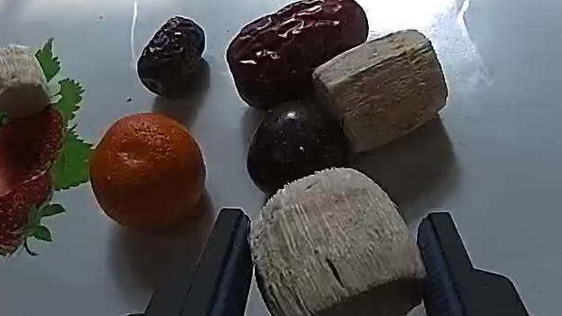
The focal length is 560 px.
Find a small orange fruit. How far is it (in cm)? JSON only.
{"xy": [149, 172], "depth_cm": 13.9}
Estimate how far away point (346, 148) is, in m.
0.143
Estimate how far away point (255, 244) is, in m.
0.107
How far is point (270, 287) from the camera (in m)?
0.099
